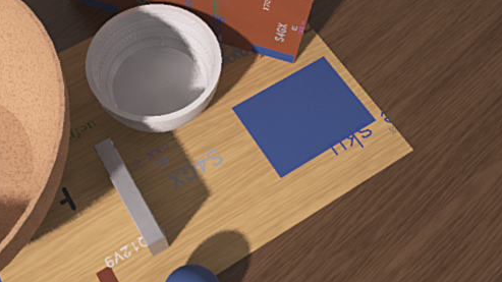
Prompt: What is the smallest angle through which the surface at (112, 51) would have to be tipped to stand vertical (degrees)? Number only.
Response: 16

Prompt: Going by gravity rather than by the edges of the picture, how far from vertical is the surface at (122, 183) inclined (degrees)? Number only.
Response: 90

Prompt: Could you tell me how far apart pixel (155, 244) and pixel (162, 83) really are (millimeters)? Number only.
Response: 139

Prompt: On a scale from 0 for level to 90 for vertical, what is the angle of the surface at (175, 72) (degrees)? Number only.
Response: 0

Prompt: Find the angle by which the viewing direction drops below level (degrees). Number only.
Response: 68

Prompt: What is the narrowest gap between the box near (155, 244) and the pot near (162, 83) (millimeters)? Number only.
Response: 16

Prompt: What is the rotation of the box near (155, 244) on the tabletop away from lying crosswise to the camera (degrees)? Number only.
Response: 57

